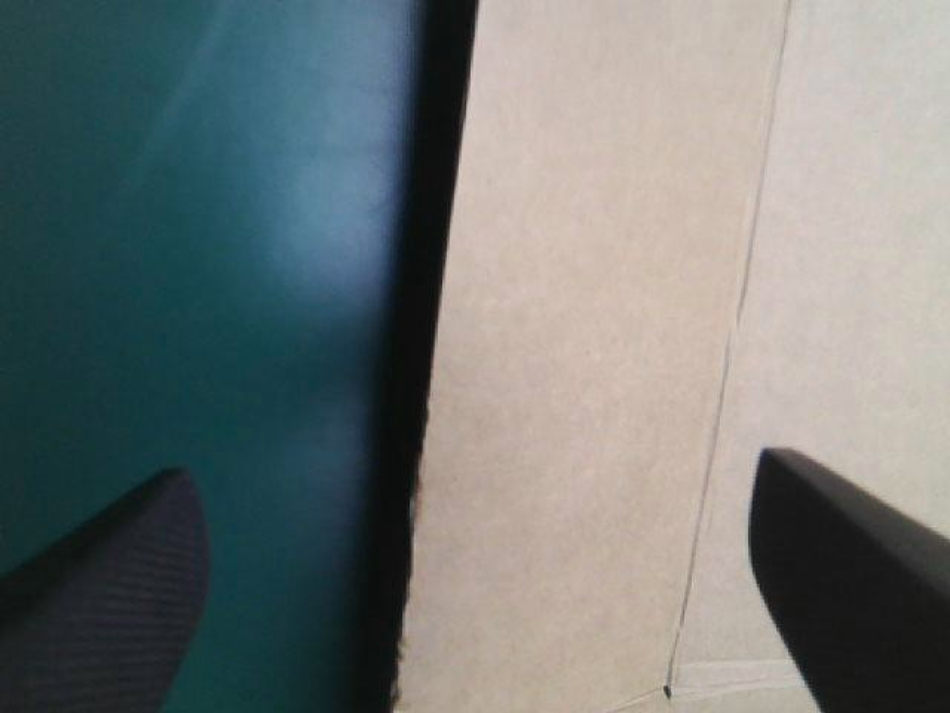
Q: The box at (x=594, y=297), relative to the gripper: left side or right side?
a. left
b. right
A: b
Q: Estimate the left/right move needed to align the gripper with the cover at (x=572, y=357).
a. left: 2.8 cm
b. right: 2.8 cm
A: b
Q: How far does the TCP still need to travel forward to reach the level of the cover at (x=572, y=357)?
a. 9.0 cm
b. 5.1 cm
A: a
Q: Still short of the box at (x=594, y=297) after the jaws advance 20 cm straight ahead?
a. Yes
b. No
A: b
